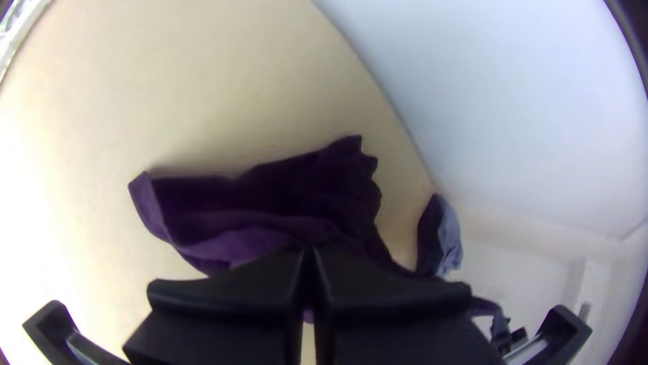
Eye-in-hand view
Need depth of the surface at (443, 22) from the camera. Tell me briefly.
It's 0.293 metres away.
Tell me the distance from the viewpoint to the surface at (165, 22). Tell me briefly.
The camera is 0.159 metres from the surface at (165, 22).
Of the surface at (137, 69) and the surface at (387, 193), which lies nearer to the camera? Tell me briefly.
That's the surface at (137, 69).
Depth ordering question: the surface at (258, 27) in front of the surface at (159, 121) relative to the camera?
no
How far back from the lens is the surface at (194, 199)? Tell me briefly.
I'd say 0.200 metres.
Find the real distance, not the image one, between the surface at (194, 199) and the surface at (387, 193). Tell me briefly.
Approximately 0.418 metres.
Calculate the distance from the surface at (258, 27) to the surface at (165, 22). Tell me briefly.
My estimate is 0.115 metres.
